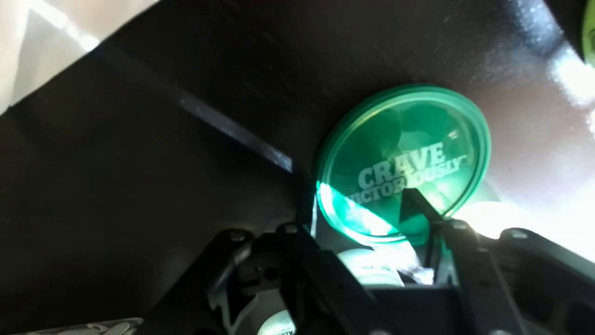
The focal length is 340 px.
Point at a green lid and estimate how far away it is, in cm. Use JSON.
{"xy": [407, 142], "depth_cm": 15.8}
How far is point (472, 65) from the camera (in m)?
0.149
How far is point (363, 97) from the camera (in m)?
0.146
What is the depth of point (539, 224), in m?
0.215
